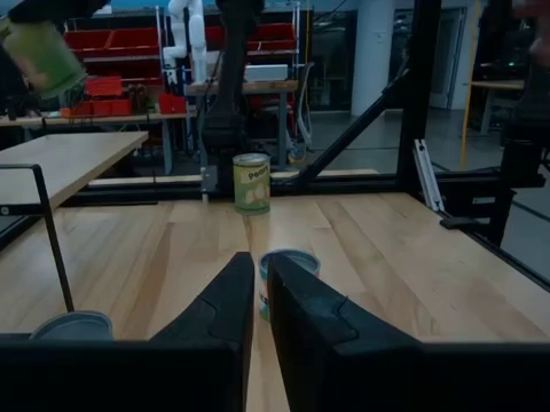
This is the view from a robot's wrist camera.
Q: Any idea how wide the green can at <251, 165> is?
(A) 109 mm
(B) 64 mm
A: B
Q: What's the distance to the green can at <251, 165> from the camera position?
(A) 157 mm
(B) 1302 mm
(C) 644 mm
(D) 318 mm
A: C
Q: How far does the green can at <251, 165> extend at its longest?
(A) 109 mm
(B) 13 mm
(C) 26 mm
(D) 54 mm
A: A
